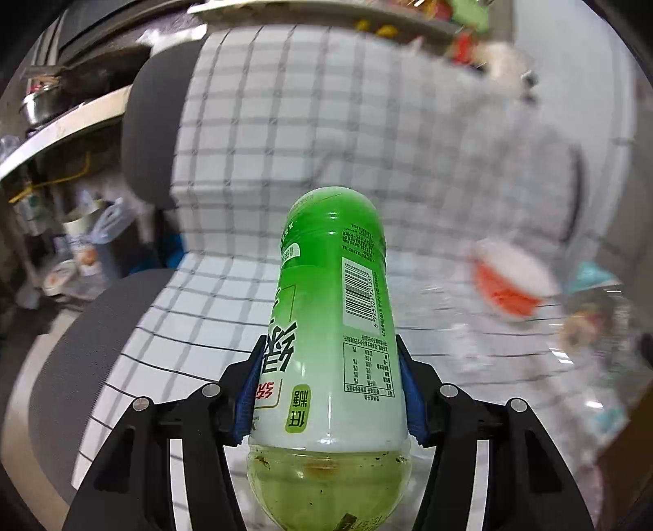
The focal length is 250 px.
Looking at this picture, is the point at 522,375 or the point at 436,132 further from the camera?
the point at 436,132

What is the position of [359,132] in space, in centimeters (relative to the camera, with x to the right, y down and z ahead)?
(3.7, -16.9, 26.0)

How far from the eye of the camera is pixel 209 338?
0.741 feet

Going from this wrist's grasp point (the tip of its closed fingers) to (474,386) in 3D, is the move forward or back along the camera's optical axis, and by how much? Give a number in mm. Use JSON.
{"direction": "forward", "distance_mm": 65}

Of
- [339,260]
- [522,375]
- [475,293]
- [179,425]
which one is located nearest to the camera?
[179,425]

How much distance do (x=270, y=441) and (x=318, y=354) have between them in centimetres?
3.5

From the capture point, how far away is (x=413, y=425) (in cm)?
7.2

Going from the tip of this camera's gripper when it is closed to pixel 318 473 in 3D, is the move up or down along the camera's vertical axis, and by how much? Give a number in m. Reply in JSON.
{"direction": "down", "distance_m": 0.024}

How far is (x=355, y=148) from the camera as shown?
0.27 meters

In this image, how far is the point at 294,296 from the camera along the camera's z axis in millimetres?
107

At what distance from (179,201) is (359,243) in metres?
0.27

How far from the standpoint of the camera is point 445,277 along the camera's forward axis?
1.194ft

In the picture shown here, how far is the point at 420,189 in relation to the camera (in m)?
0.31

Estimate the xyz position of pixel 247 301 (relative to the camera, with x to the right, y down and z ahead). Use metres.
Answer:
(-0.094, 0.028, 0.280)

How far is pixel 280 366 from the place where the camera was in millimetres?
87

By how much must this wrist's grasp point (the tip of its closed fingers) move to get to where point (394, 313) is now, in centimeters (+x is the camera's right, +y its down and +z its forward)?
(7.6, 0.6, 14.9)

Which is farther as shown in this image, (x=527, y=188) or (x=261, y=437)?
(x=527, y=188)

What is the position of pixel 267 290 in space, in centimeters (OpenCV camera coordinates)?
(-7.5, 1.6, 30.1)

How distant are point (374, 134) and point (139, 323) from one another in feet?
1.13

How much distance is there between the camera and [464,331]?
260 mm

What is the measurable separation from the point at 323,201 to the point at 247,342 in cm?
16.0

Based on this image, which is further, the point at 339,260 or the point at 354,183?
the point at 354,183

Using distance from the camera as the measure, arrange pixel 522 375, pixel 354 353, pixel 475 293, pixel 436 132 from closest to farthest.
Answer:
pixel 354 353, pixel 522 375, pixel 436 132, pixel 475 293

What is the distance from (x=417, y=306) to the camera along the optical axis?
294 millimetres

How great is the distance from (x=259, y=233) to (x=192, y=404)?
28.0cm

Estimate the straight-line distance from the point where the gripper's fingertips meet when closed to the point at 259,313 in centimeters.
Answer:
15.7
